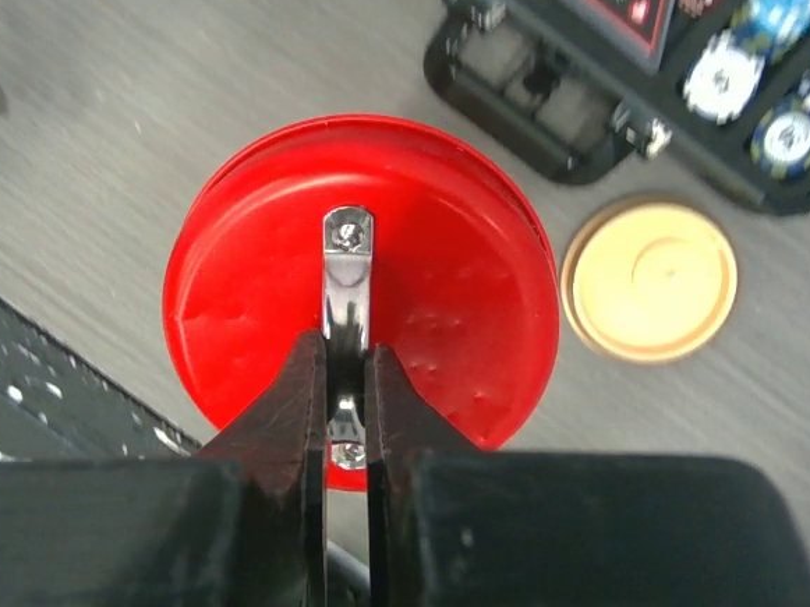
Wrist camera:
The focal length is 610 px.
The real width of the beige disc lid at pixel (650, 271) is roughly 11.0 cm.
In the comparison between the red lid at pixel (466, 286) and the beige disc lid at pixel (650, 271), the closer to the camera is the red lid.
